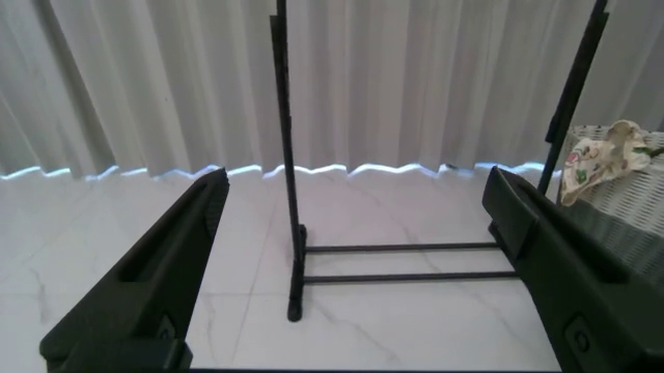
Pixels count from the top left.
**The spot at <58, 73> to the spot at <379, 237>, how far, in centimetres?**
approx 149.9 cm

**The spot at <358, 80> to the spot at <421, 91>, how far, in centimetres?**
approx 29.1 cm

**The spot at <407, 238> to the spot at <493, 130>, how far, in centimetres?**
approx 77.7 cm

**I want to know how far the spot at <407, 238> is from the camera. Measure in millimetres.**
Estimated at 1223 mm.

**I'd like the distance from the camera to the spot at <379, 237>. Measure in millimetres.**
About 1229 mm.

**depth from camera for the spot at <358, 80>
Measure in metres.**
1.478 m, roughly.

